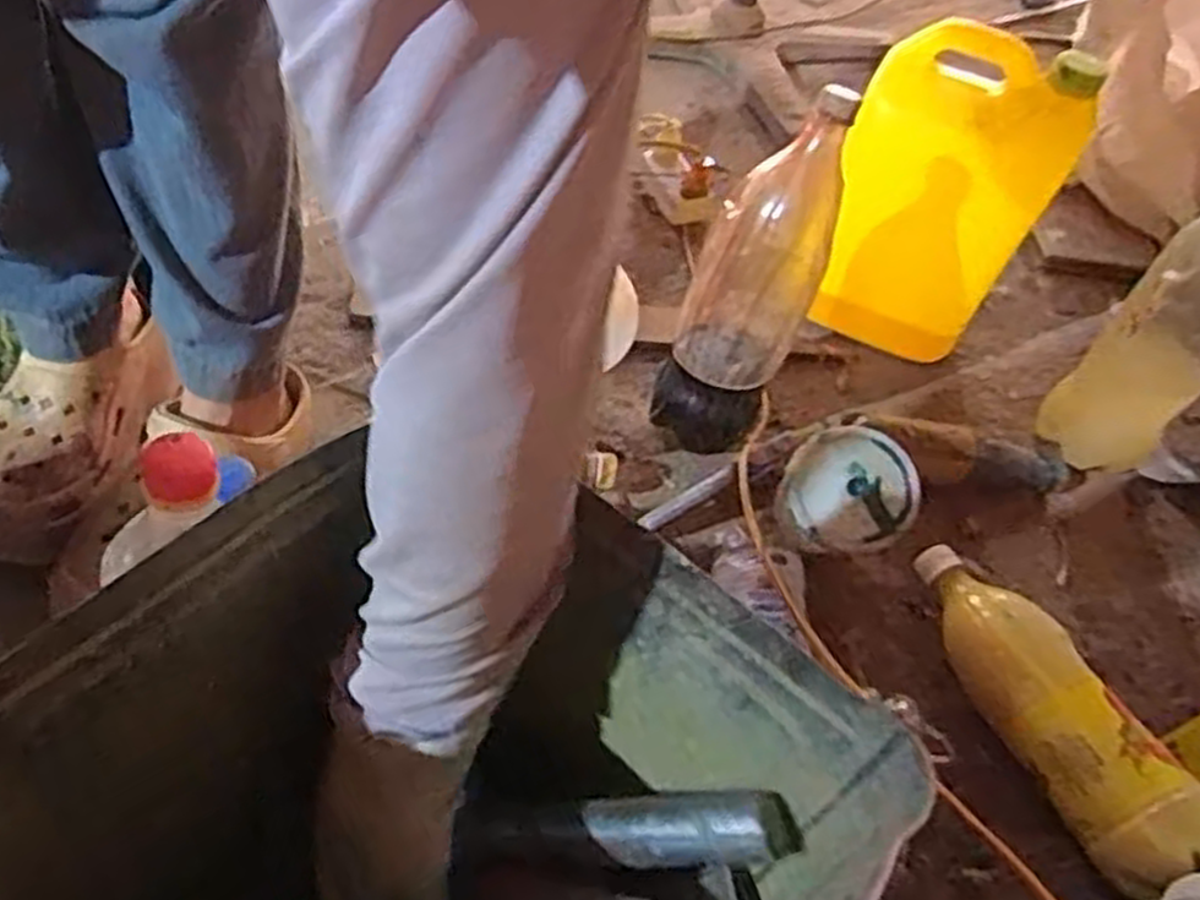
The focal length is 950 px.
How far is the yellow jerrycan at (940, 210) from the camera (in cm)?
87.5
